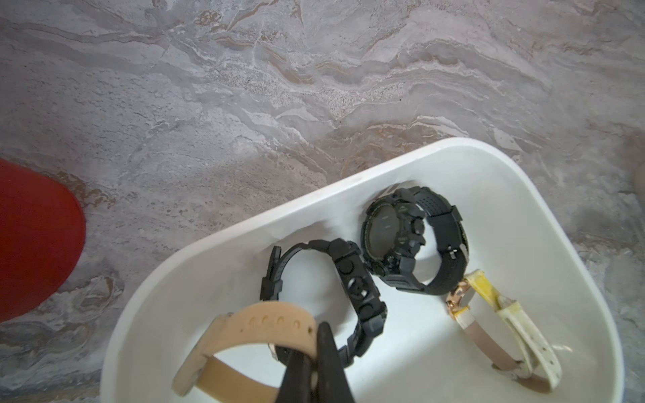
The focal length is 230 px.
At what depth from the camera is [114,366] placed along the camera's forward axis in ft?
0.277

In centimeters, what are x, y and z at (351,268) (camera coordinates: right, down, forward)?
(1.9, 3.2, 12.4)

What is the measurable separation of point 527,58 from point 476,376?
336 mm

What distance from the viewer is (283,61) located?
8.35 inches

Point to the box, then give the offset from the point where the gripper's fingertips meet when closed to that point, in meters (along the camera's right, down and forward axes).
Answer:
(244, 223), offset (-0.034, -0.043, 0.011)

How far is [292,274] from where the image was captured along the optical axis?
0.162 m

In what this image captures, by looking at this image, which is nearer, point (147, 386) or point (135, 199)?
point (147, 386)

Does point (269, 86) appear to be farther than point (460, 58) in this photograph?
No

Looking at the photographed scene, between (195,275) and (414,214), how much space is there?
0.411 feet

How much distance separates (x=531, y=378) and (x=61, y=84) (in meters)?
0.379

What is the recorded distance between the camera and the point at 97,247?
15.0 centimetres

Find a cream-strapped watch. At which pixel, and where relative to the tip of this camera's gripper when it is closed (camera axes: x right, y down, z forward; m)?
(516, 324), offset (0.120, 0.016, 0.040)

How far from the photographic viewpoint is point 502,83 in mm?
256

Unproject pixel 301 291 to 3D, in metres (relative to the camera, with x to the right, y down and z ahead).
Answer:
(-0.011, 0.057, 0.160)

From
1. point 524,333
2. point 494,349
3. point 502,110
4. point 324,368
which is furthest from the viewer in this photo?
point 502,110

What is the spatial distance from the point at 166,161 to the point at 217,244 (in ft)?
0.356

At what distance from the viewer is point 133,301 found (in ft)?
0.298

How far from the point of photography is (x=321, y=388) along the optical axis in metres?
0.064

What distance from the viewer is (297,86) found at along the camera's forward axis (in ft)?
0.681
